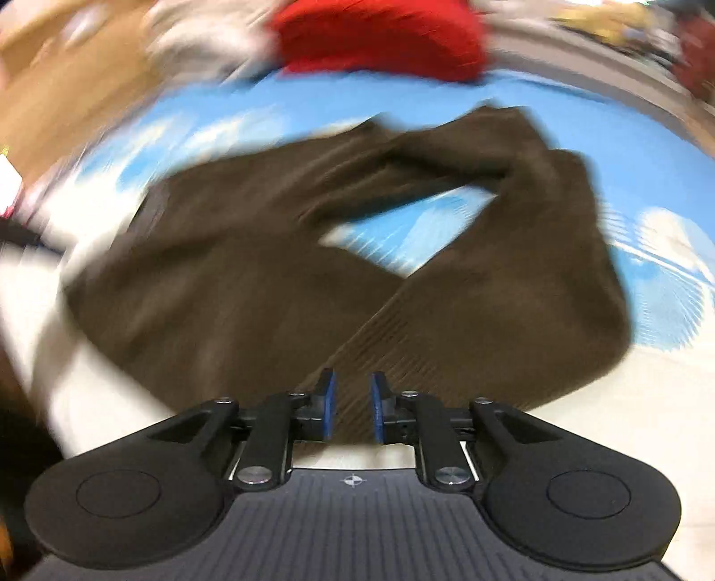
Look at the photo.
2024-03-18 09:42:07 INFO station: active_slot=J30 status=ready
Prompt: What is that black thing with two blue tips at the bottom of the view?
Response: It's a two-fingered gripper.

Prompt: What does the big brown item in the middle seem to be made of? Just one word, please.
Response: Fabric

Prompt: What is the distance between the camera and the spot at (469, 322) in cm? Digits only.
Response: 28.9

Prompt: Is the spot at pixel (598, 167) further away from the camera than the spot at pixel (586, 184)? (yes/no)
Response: yes

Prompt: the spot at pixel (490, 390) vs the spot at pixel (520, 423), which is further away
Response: spot at pixel (490, 390)

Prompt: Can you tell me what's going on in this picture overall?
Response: A rumpled brown garment is spread over a blue and white patterned surface, with a plump red item and some pale, crumpled fabric behind it. A black gripper with two blue-tipped fingers reaches in from the bottom edge. The background is blurry.

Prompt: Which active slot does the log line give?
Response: Slot J30

